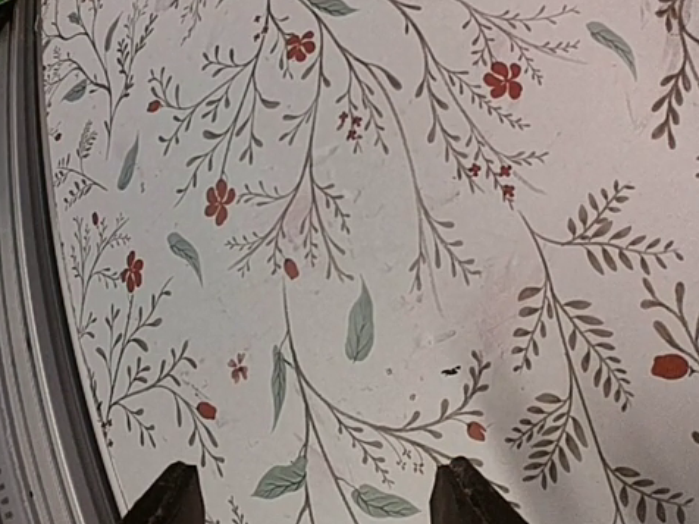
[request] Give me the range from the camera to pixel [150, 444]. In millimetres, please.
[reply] Looks like 208 millimetres.
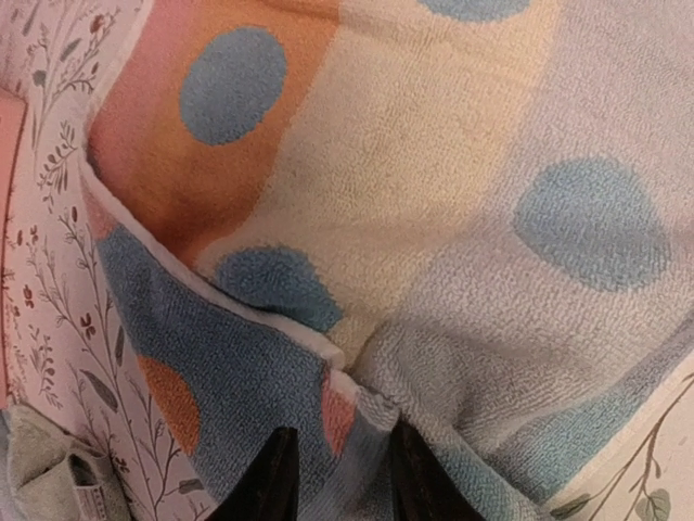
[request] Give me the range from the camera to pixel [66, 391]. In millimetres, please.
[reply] Looks like 177 millimetres.
